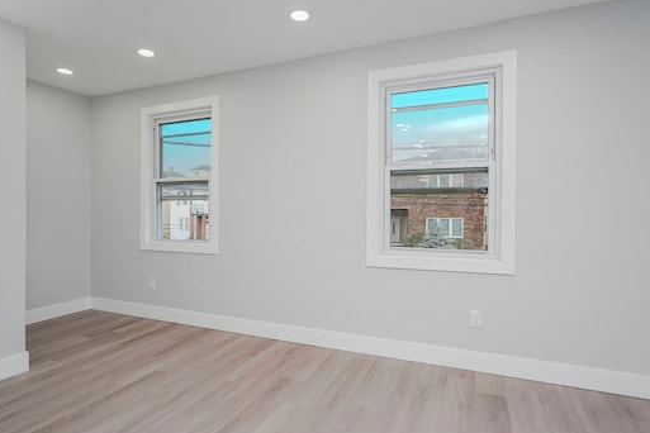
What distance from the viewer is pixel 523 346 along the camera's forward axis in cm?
261

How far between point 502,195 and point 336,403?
180 cm

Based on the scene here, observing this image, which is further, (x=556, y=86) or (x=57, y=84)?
(x=57, y=84)

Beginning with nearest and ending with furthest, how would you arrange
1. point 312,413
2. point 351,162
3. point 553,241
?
point 312,413
point 553,241
point 351,162

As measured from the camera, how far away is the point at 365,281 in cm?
305

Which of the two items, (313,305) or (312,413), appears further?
(313,305)

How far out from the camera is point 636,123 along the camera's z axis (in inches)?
92.9

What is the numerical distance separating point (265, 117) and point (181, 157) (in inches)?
49.1

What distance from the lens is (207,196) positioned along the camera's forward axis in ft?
12.9

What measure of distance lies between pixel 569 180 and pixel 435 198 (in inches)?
35.0

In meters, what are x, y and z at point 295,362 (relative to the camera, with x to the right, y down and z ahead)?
(-0.23, 1.13, 2.86)

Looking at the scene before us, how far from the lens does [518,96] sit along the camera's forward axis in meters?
2.61

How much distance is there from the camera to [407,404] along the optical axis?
225 centimetres

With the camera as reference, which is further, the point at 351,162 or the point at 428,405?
the point at 351,162

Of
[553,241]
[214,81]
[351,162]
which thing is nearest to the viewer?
[553,241]

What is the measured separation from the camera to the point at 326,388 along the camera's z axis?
2.46 meters

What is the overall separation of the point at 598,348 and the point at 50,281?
4.99 m

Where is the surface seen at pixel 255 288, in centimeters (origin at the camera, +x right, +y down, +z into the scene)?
(-66, 68, 348)

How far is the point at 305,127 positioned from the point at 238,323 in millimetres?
1951

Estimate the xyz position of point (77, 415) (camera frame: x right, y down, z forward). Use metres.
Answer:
(-1.42, 1.14, 2.08)

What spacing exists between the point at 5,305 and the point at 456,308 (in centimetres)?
324

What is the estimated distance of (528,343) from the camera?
259 cm

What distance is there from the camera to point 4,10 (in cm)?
242
